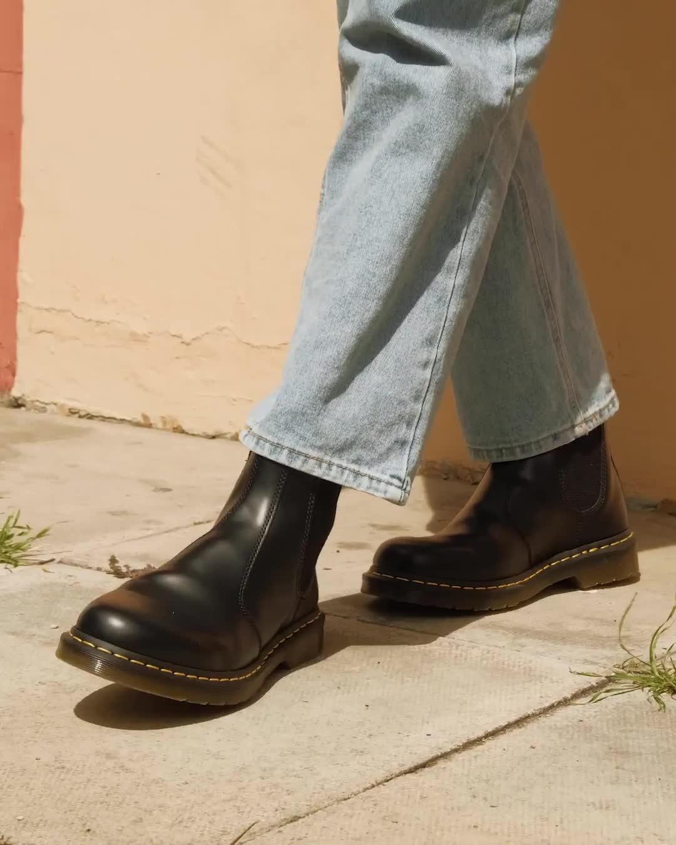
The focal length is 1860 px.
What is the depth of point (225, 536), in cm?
170.7
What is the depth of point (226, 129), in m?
2.839
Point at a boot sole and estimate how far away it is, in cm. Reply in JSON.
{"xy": [521, 584], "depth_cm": 194.4}
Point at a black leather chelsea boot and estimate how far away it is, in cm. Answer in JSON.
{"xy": [219, 598], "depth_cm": 166.9}
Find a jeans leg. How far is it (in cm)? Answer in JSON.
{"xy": [531, 332], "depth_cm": 194.5}
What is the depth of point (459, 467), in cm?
261.2
